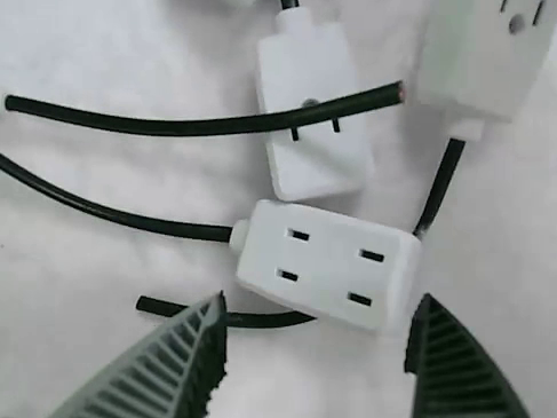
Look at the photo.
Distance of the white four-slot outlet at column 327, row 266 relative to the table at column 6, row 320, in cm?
10 centimeters.
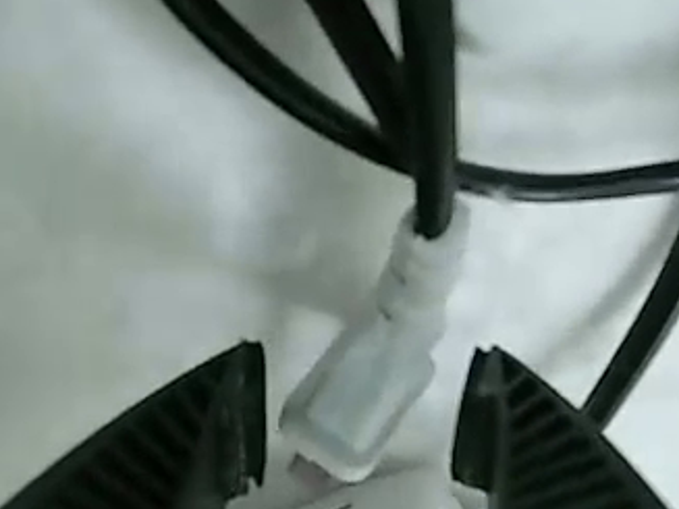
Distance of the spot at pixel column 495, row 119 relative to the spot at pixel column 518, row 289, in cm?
3 centimeters.
